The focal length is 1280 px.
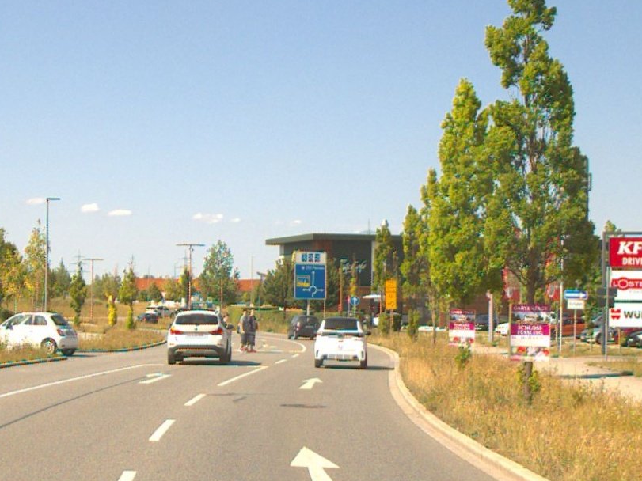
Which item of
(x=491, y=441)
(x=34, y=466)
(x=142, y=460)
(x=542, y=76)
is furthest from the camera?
(x=542, y=76)

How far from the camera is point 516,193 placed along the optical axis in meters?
20.1

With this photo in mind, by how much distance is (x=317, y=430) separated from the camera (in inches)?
663

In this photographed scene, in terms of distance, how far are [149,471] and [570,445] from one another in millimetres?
4456

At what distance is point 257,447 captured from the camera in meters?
14.5

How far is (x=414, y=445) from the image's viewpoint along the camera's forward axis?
606 inches

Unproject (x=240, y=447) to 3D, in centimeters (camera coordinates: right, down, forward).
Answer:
(-91, 224, 1447)

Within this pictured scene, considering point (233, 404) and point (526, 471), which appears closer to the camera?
point (526, 471)

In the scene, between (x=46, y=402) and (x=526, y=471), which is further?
(x=46, y=402)

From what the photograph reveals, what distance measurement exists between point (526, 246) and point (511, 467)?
7.37m

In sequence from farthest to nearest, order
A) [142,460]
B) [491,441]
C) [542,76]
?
[542,76]
[491,441]
[142,460]

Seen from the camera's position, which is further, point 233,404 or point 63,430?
point 233,404

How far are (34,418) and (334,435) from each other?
13.8 ft

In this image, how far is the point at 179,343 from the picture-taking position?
3680cm

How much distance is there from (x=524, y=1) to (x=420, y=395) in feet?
22.2

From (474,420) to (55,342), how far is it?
3003 centimetres

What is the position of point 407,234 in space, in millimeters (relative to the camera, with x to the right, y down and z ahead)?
(4185, -271, 63399)

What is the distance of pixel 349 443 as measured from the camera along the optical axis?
1530 centimetres

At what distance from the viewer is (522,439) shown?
48.2 feet

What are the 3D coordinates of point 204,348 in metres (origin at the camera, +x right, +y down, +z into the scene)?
(-3.37, 2.96, 36.77)

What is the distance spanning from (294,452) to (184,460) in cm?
164

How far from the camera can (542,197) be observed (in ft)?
65.4

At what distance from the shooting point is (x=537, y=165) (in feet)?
67.1
